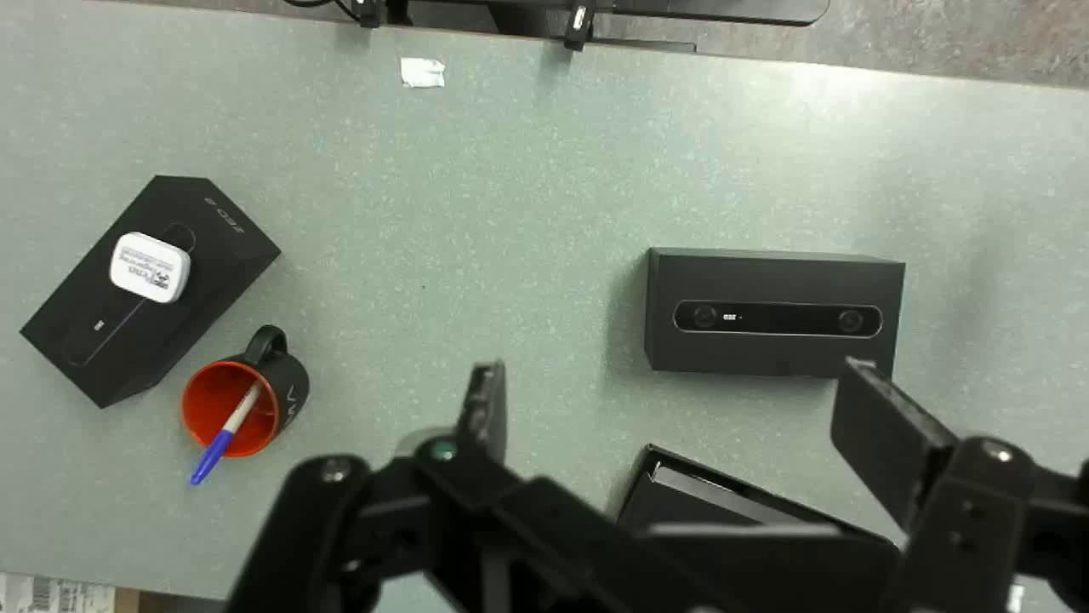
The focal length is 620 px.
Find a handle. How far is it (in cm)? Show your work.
Location: (270, 339)
Edges: (244, 352), (285, 334)
Apparent span = √((285 − 244)² + (352 − 334)²) = 45 px
True span ≈ 4.2 cm
Depth = focal length × true span / apparent span = 620 × 4.2 / 45 = 57.9 cm
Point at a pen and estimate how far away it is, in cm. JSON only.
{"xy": [221, 441], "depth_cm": 55.2}
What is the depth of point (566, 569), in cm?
8.1
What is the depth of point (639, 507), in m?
0.56
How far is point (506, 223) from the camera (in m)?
0.60
